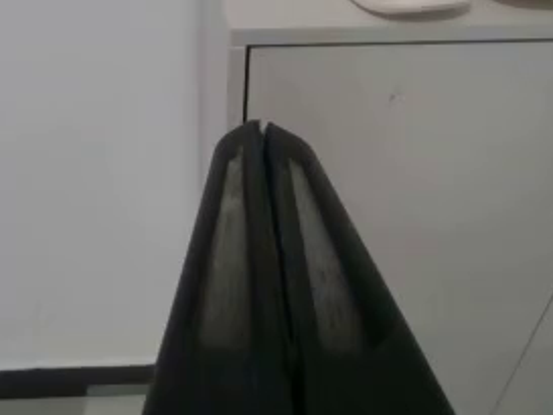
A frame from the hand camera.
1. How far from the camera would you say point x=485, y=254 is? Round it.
About 54 cm.
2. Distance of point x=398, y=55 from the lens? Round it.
About 40 cm.
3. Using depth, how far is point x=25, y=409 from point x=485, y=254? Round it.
About 82 cm.
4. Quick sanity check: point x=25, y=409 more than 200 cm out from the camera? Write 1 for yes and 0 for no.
0
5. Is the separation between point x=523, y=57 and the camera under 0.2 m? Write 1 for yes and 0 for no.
0
